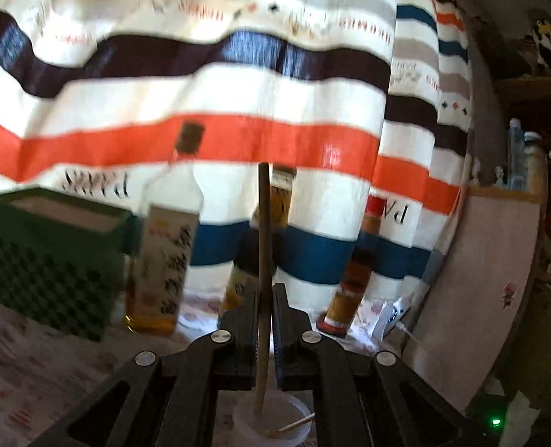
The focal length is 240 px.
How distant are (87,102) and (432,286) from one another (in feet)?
2.069

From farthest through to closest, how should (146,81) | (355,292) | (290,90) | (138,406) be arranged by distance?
(355,292) > (290,90) > (146,81) > (138,406)

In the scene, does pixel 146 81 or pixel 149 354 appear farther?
pixel 146 81

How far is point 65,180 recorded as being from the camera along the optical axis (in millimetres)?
252

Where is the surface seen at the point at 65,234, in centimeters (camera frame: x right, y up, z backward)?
(-19.4, -1.0, -16.2)

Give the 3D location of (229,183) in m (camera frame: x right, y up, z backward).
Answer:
(-0.058, 0.050, -0.300)

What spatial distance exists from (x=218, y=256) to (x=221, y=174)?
0.110 meters

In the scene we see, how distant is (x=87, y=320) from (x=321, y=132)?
1.171ft

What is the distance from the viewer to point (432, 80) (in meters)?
0.335

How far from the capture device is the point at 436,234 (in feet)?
1.313

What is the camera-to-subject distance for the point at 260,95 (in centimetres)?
28.2

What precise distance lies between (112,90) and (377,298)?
518 millimetres

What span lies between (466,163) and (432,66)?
20.3 cm

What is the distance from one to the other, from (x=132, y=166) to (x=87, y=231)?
5.02 inches

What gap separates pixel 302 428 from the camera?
215 mm

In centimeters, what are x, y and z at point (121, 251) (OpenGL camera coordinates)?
(-18.4, -3.4, -24.8)

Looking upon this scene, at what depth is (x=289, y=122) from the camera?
1.032 ft

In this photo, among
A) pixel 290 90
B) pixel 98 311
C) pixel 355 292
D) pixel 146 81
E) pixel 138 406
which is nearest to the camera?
pixel 138 406

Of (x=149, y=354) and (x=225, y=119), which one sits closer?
(x=149, y=354)

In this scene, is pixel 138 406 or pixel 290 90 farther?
pixel 290 90

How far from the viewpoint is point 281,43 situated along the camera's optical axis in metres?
0.271

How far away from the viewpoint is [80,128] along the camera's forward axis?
0.698ft

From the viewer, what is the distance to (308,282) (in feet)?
1.001
